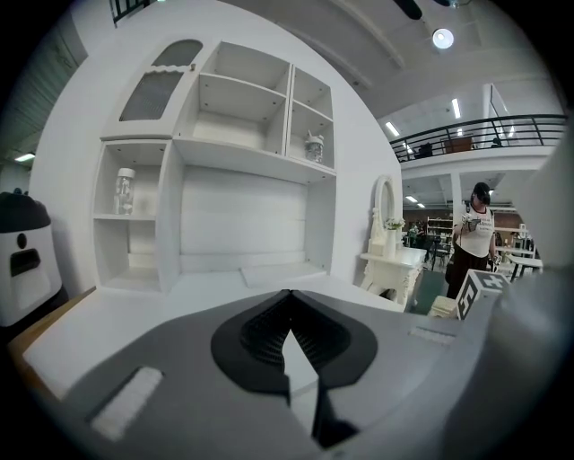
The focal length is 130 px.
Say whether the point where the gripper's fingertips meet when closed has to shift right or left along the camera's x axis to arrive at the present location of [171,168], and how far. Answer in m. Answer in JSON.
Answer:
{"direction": "left", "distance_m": 0.397}

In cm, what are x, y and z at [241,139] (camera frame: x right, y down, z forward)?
(-24.6, -46.4, 60.9)

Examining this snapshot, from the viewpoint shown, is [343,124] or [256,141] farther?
[343,124]

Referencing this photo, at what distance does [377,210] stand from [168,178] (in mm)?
1453

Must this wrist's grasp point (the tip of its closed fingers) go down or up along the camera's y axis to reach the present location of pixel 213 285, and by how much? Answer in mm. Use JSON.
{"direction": "down", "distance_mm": 164}

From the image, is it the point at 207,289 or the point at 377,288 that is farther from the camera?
the point at 377,288

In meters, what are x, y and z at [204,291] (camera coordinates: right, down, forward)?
(-0.299, 0.221, 0.406)

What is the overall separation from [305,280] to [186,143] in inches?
27.19

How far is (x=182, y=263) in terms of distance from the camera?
1.687ft

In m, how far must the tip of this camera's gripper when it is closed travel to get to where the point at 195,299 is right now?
0.42

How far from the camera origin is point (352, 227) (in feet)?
3.46

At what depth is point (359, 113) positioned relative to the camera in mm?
1088

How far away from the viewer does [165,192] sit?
0.33m

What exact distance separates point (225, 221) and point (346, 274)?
3.304 ft

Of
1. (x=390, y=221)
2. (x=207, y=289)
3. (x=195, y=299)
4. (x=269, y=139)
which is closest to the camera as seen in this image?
(x=195, y=299)

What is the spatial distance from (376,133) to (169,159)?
196.2cm

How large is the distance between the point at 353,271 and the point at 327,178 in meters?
0.88

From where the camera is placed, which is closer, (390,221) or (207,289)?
(207,289)

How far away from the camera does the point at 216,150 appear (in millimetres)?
401

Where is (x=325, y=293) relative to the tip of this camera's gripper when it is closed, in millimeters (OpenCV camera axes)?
(127, 189, 361)

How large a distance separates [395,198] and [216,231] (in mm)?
1872

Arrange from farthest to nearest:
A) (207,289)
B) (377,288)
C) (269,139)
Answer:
(377,288) → (269,139) → (207,289)

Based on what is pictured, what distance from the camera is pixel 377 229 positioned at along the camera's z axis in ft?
3.71

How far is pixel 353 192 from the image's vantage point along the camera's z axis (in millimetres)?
1040

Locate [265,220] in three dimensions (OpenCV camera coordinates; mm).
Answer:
(-123, -44, 711)

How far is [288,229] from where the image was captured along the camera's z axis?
0.78 m

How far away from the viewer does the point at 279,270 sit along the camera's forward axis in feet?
2.11
